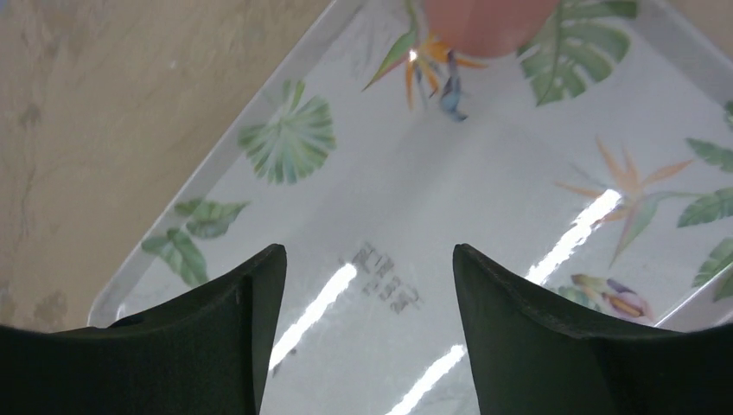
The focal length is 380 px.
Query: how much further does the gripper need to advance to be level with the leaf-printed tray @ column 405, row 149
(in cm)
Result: 10.8
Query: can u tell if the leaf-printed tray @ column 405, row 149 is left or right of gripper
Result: right
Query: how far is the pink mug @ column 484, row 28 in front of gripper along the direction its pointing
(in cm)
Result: 14.2
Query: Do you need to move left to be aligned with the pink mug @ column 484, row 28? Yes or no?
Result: no
